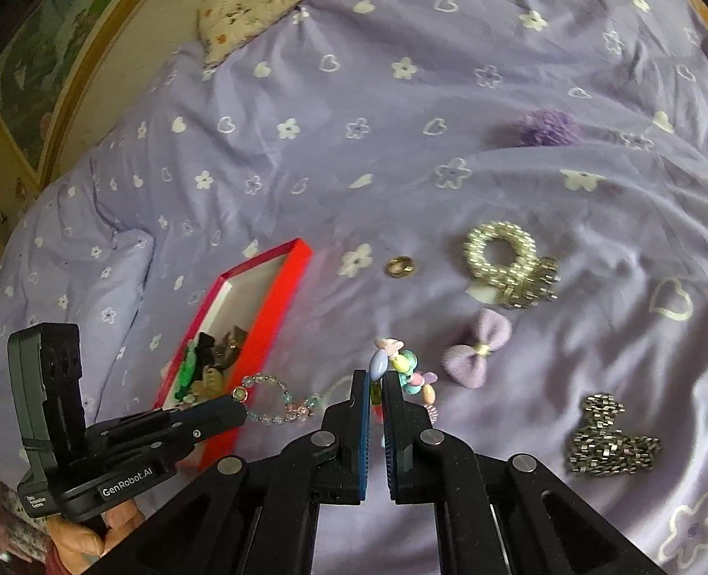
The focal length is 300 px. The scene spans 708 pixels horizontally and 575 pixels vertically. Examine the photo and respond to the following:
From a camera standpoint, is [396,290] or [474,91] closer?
[396,290]

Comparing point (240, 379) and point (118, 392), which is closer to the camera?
point (240, 379)

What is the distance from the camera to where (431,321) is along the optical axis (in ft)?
0.716

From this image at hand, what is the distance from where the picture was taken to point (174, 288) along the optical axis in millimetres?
617

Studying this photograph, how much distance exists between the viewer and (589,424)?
109 mm

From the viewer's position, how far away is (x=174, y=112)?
1.672ft

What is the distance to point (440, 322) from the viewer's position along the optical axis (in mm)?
214

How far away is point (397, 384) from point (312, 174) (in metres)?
0.461

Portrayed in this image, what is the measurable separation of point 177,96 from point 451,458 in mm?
771

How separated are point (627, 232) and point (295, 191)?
478 millimetres

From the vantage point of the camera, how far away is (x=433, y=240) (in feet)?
0.878

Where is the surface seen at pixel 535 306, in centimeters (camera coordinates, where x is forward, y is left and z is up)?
(17.5, -12.0, -1.2)

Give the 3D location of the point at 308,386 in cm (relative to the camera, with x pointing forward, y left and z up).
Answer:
(23.8, 3.8, -8.1)

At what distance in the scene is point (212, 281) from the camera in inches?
20.74

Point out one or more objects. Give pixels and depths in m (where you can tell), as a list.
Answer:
- pastel bead bracelet [408, 364]
- crystal bracelet [277, 405]
- purple bow [475, 356]: 0.167 m
- purple scrunchie [547, 126]: 0.245 m
- glittery silver heart [606, 437]: 0.098 m

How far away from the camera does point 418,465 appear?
0.070m

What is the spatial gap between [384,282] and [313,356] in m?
0.092

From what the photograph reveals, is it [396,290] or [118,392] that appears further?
[118,392]
